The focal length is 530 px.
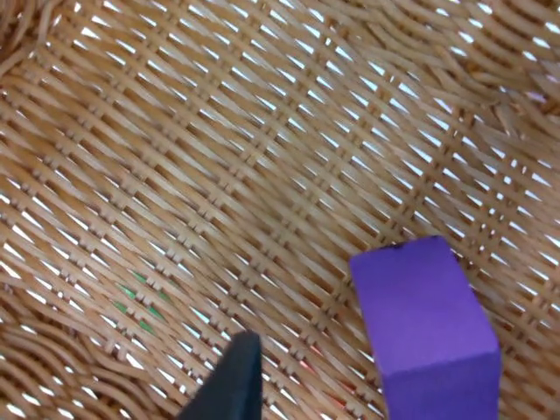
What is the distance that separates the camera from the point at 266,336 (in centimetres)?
19.3

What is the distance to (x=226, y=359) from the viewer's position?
101 millimetres

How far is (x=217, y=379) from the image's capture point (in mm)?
93

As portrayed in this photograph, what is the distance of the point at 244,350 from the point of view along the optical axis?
104 mm
